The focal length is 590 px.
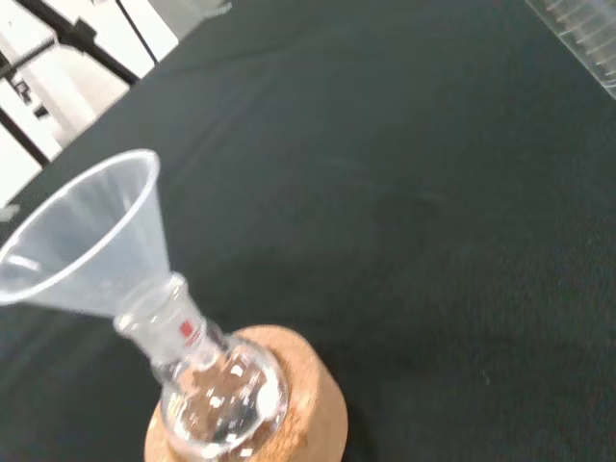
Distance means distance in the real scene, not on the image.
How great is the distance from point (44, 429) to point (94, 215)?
7.11 inches

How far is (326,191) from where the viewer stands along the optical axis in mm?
388

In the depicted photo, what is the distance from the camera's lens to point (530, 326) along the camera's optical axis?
0.806ft

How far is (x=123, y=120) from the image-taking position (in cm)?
67.2

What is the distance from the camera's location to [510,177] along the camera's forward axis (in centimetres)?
32.0

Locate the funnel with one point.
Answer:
(92, 241)

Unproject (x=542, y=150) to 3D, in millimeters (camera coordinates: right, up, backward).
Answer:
(127, 45, -326)

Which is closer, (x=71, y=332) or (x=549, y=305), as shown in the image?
(x=549, y=305)

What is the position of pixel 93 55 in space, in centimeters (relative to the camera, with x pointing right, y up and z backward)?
(-28.2, 23.0, -77.1)

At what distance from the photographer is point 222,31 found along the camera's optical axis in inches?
30.38

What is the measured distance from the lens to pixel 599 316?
236 mm

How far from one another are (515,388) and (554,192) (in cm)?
11.5

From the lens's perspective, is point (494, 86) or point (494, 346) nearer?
point (494, 346)

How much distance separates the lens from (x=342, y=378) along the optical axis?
26.8cm

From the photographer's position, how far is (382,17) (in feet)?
1.869

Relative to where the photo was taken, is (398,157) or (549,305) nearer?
(549,305)

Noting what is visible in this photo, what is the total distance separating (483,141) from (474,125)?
2.0cm

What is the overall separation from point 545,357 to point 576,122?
0.519ft
